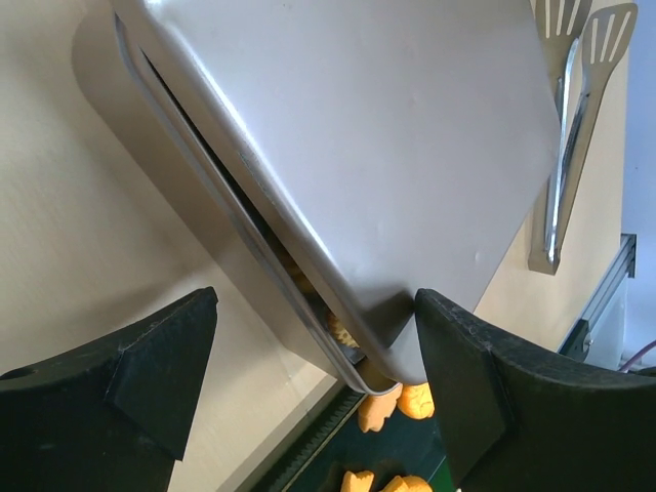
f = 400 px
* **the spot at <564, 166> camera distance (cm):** 39.3
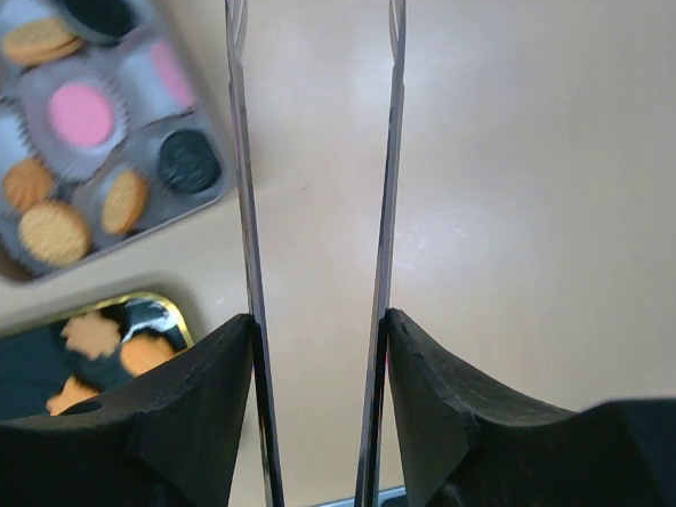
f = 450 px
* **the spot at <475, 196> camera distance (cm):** 36.8
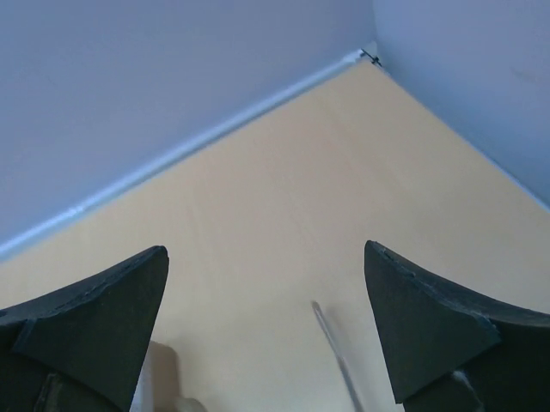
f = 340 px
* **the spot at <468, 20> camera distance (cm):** 32.5
